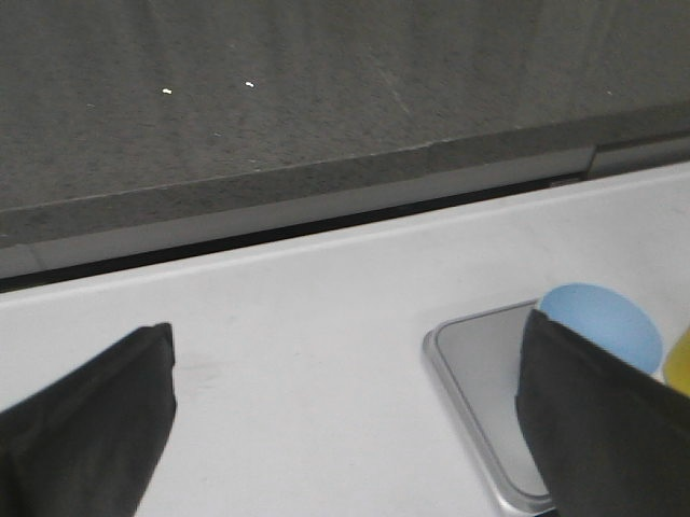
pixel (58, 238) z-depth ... 0.461 m
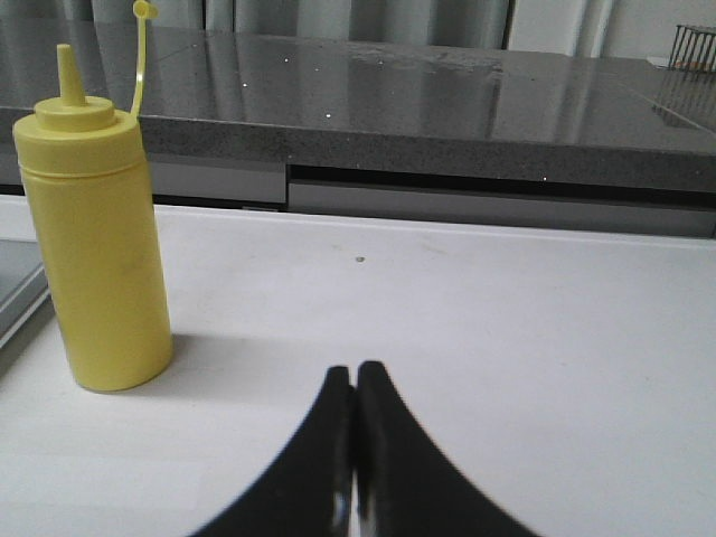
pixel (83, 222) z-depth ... 0.287 m
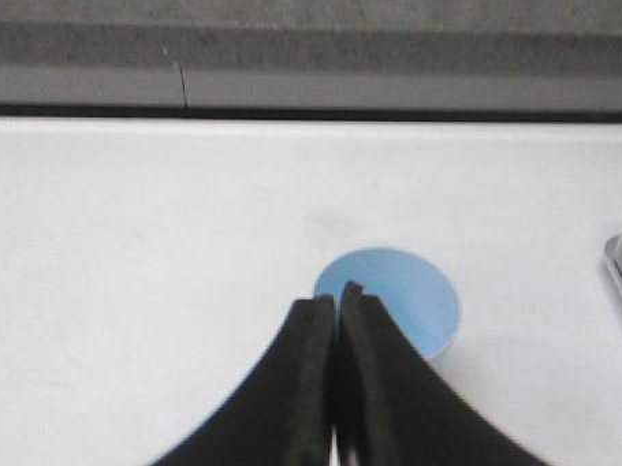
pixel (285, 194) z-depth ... 0.510 m
